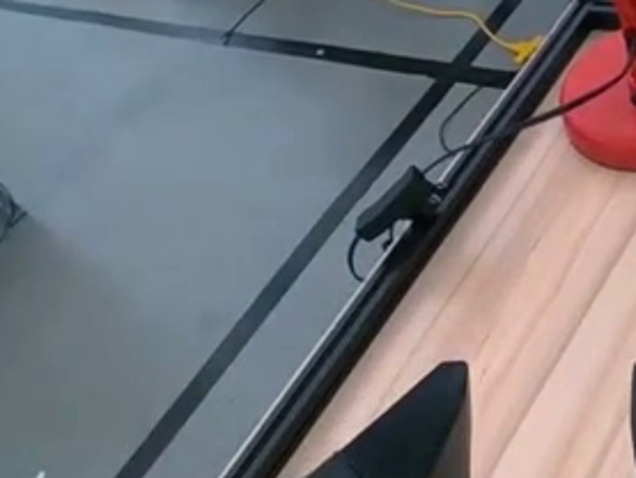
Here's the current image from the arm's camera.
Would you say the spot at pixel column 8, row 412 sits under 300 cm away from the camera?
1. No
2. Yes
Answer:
2.
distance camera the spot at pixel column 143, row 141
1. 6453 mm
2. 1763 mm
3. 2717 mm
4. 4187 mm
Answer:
3.
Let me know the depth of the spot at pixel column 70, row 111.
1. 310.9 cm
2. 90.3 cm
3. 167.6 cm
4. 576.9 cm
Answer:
1.
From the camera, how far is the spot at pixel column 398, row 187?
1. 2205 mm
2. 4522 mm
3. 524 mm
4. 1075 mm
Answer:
3.
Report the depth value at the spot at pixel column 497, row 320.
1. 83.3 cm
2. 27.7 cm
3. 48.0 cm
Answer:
3.
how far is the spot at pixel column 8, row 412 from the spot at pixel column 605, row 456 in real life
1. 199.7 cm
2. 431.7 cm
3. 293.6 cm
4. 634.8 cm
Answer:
1.
